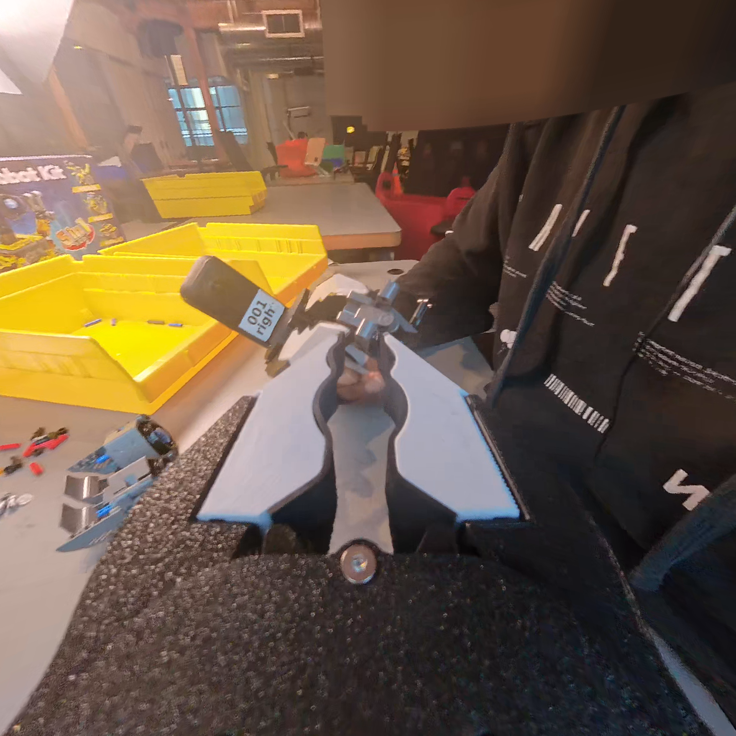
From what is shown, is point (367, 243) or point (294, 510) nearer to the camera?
point (294, 510)

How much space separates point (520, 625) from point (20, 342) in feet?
1.35

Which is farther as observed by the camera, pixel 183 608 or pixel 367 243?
pixel 367 243

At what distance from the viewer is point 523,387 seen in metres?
0.24

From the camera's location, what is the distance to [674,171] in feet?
0.49

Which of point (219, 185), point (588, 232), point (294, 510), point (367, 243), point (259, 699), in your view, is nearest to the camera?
point (259, 699)

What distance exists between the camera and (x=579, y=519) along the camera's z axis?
0.207ft

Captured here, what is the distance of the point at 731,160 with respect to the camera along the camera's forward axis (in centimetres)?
13.2

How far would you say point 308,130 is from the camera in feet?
14.44

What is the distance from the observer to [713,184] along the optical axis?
13.8 cm

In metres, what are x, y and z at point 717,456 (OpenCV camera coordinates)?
(0.149, 0.038, 0.131)

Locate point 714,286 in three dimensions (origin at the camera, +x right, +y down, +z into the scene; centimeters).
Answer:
(15.0, -3.5, 13.4)

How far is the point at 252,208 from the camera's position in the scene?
927mm

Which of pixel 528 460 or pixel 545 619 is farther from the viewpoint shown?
pixel 528 460

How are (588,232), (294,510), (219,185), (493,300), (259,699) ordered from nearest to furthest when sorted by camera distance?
1. (259,699)
2. (294,510)
3. (588,232)
4. (493,300)
5. (219,185)

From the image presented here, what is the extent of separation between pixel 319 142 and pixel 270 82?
2.80 meters

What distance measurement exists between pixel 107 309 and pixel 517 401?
1.996ft

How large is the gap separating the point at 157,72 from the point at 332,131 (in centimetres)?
241.3

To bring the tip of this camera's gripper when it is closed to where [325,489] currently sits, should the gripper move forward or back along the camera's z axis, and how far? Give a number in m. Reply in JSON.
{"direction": "back", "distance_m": 0.083}

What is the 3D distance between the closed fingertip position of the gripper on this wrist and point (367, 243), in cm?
60.7

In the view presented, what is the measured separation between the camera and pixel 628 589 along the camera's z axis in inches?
6.08

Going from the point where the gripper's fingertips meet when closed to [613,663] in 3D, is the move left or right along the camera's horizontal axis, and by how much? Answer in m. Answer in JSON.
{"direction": "right", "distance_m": 0.034}

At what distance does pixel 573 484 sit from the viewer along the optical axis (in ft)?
0.65

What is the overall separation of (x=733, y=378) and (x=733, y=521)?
56mm

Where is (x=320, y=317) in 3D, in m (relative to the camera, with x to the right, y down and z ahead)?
(-0.035, -0.037, 0.230)

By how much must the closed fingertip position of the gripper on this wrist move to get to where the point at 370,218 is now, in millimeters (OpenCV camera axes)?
(8, -379, 661)

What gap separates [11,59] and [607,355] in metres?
0.88
